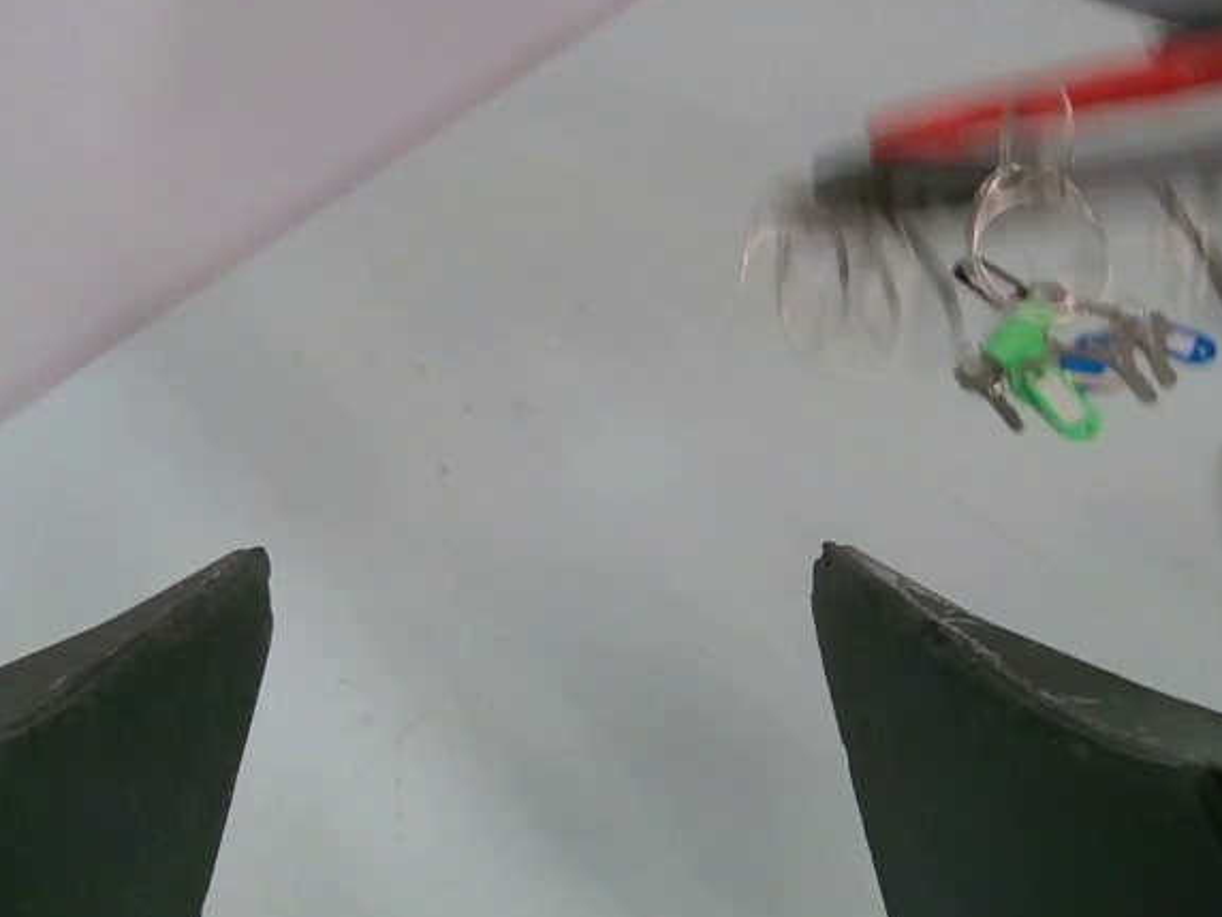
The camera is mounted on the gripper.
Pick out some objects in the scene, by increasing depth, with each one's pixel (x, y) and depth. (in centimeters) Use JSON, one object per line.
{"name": "blue carabiner clip", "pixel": [1186, 345], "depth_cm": 51.8}
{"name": "green carabiner clip", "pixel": [1022, 345], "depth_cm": 53.0}

